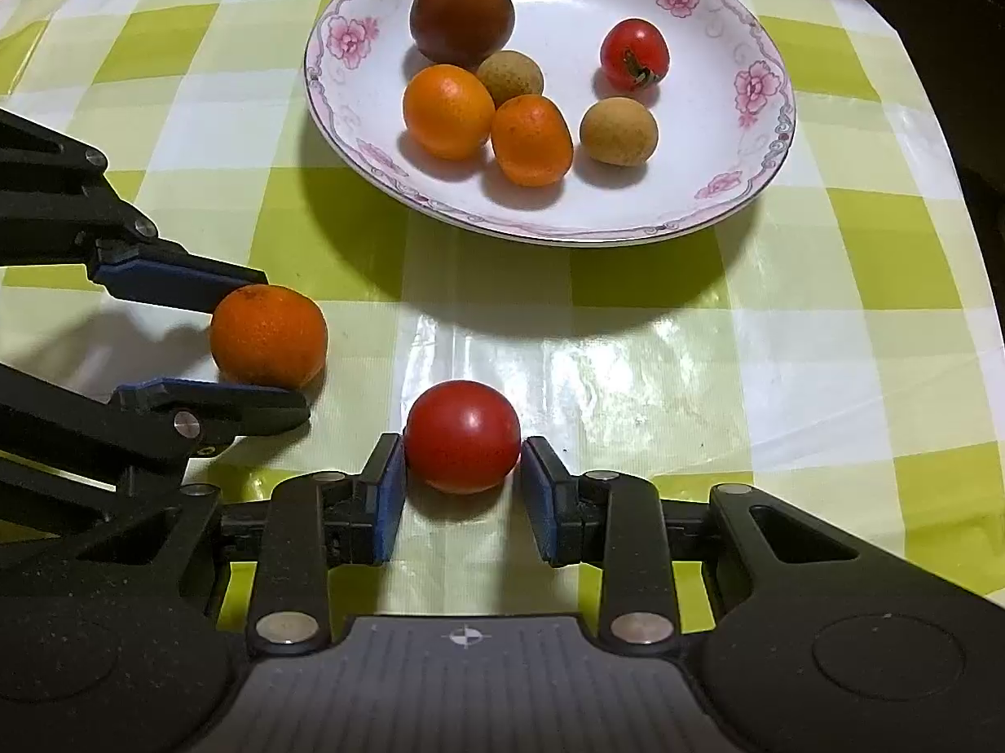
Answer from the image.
(1) Where in the image do you see a red tomato, and how far from the camera (in centimetres)?
Solution: (462, 435), 13.6 cm
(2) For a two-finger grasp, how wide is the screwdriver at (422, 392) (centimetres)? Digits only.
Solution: no screwdriver in this image
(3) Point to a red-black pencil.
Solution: red-black pencil not visible
